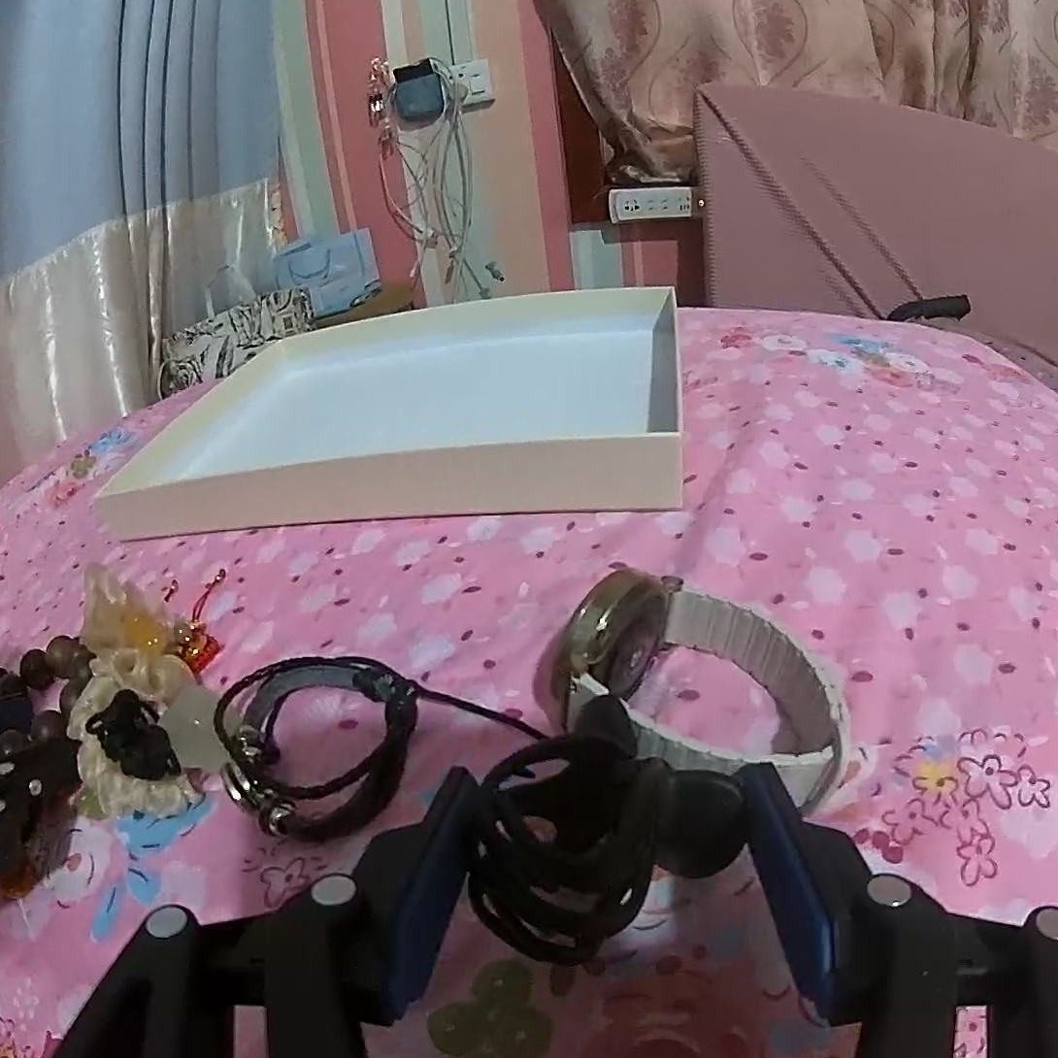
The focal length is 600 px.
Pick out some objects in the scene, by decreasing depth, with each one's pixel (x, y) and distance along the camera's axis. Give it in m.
1. white power strip: [667, 202]; 0.833 m
2. white rectangular box: [566, 401]; 0.317 m
3. black cord bracelet: [246, 716]; 0.162 m
4. cream fabric scrunchie: [157, 678]; 0.149 m
5. white wristwatch: [609, 644]; 0.147 m

